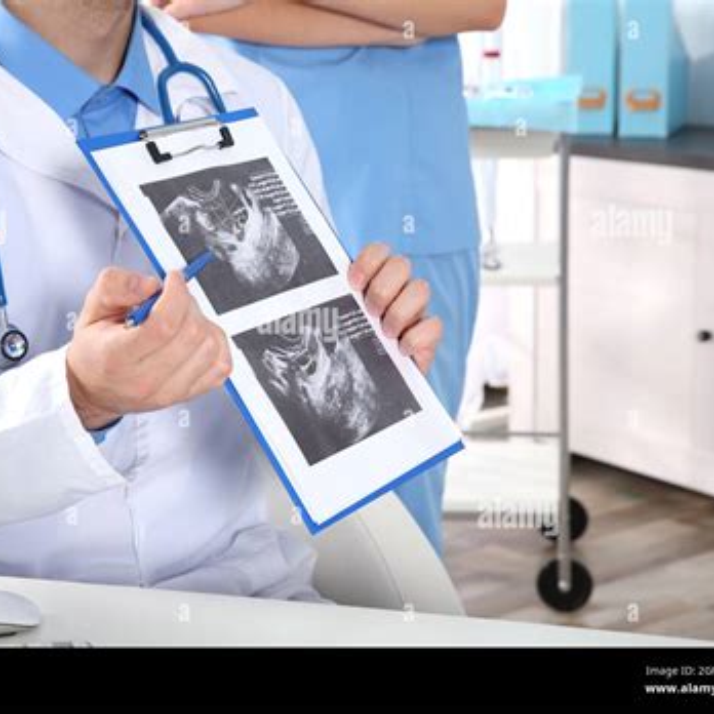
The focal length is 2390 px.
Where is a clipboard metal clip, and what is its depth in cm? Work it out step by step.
Location: (185, 128)
Endpoints: (142, 140), (230, 134)
Size in pixels = √((230 − 142)² + (140 − 134)²) = 88 px
Actual size ≈ 6.6 cm
Depth = focal length × actual size ÷ size in pixels = 2390 × 6.6 ÷ 88 = 179.2 cm
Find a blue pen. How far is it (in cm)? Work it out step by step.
Location: (154, 298)
Endpoints: (126, 323), (212, 253)
Size in pixels = √((212 − 126)² + (323 − 253)²) = 111 px
Actual size ≈ 7.5 cm
Depth = focal length × actual size ÷ size in pixels = 2390 × 7.5 ÷ 111 = 161.5 cm
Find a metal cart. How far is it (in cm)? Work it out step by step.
Location: (544, 271)
Endpoints: (520, 136), (569, 608)
Size in pixels = √((569 − 520)² + (608 − 136)²) = 475 px
Actual size ≈ 72.9 cm
Depth = focal length × actual size ÷ size in pixels = 2390 × 72.9 ÷ 475 = 366.8 cm
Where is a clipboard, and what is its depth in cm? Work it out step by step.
Location: (280, 310)
Endpoints: (161, 126), (394, 487)
Size in pixels = √((394 − 161)² + (487 − 126)²) = 430 px
Actual size ≈ 32.2 cm
Depth = focal length × actual size ÷ size in pixels = 2390 × 32.2 ÷ 430 = 179.0 cm
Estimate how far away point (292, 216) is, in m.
1.837
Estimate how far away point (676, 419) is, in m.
4.129
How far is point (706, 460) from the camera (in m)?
4.062
